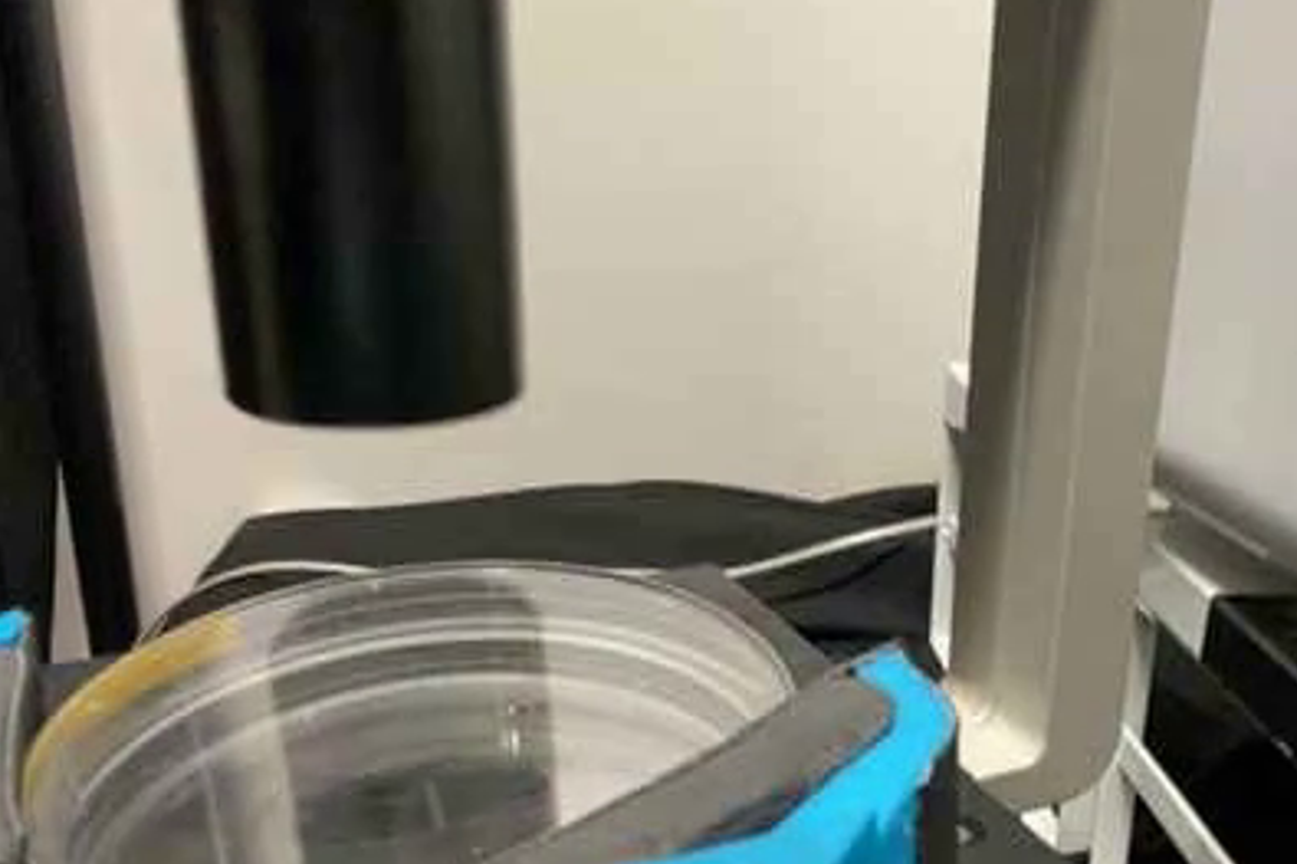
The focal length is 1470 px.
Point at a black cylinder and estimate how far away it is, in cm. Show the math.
Pixel: (339, 31)
Endpoints: (203, 170), (503, 139)
Size in pixels = √((503 − 203)² + (170 − 139)²) = 302 px
True size ≈ 4.0 cm
Depth = focal length × true size / size in pixels = 1470 × 4.0 / 302 = 19.5 cm
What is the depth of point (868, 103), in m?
0.874
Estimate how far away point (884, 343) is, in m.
0.928
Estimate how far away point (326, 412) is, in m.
0.210
